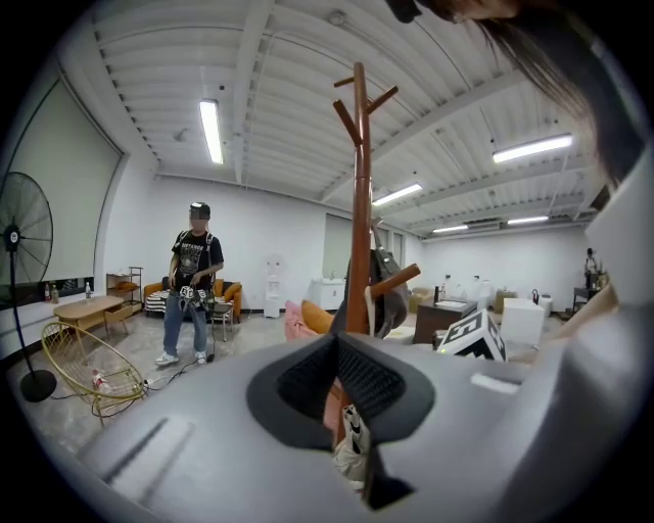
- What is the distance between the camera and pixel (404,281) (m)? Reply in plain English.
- Somewhere near 0.21 m.
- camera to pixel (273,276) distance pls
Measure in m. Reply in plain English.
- 2.99 m or so.
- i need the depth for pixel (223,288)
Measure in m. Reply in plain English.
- The camera is 2.46 m from pixel (223,288).
